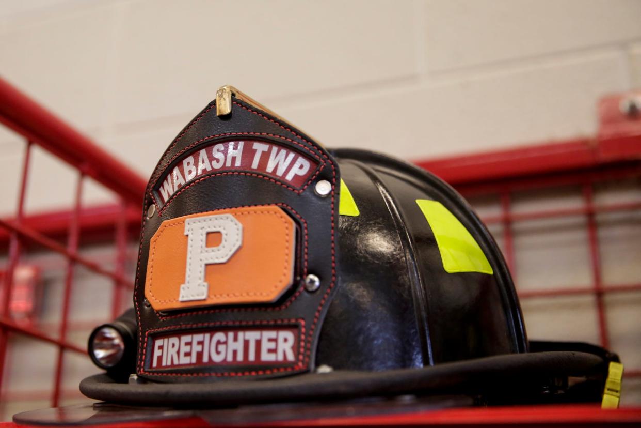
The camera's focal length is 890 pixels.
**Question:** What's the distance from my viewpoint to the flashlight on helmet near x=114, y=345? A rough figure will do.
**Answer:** 54 cm

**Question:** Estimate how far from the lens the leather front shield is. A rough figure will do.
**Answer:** 48 cm

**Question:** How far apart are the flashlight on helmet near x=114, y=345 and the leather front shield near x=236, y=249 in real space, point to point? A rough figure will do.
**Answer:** 11 cm

